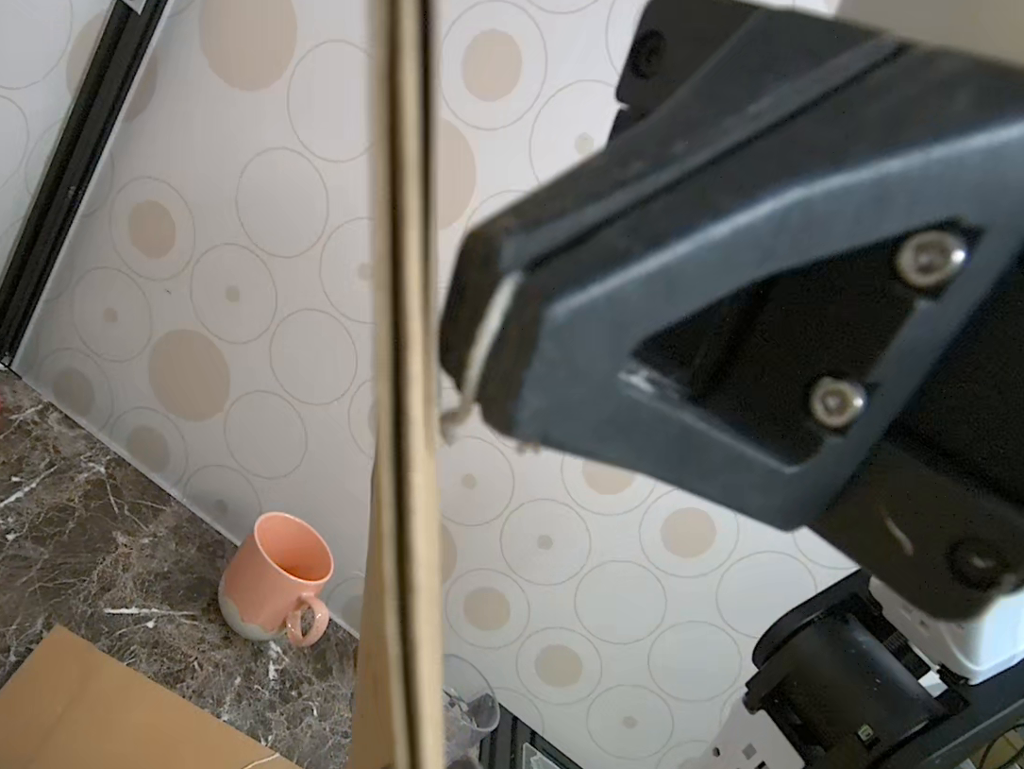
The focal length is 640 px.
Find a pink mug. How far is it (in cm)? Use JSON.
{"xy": [256, 606], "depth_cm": 61.3}
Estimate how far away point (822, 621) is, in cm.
37.6
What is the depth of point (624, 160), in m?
0.071
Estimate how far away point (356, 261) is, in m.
0.689
